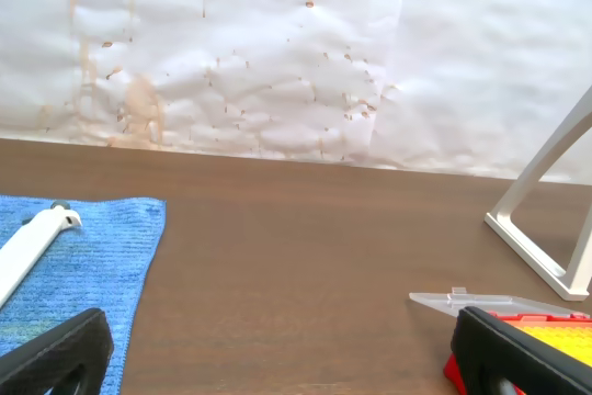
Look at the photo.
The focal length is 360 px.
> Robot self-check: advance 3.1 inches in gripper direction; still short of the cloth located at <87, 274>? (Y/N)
Y
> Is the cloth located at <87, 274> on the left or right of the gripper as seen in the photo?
For the cloth located at <87, 274>, it's left.
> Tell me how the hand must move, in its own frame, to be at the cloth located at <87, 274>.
You'd move 7.4 inches left, 5.5 inches down and 7.3 inches forward.
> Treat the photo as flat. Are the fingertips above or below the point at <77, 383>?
The fingertips appear above the point at <77, 383> in the photo.
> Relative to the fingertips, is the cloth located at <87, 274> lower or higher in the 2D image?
The cloth located at <87, 274> is higher in the 2D image.
